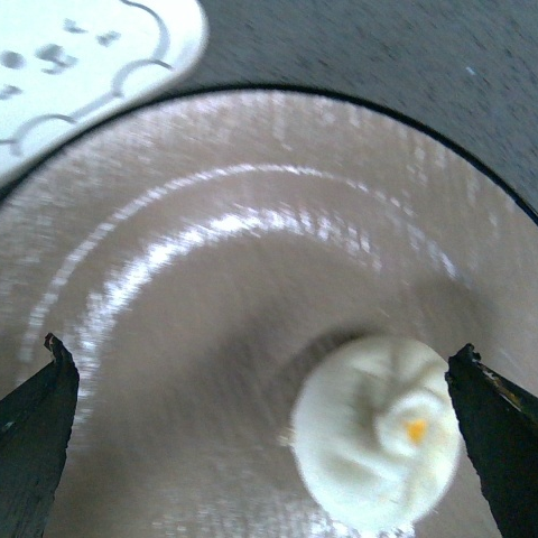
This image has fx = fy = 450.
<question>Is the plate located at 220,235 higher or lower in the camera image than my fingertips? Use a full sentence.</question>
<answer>The plate located at 220,235 is higher in the camera image.</answer>
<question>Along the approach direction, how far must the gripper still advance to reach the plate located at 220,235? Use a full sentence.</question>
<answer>The along-axis distance from the fingertips to the plate located at 220,235 works out to 7.5 cm.</answer>
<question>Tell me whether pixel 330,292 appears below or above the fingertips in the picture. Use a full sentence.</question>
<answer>Pixel 330,292 appears above the fingertips in the picture.</answer>
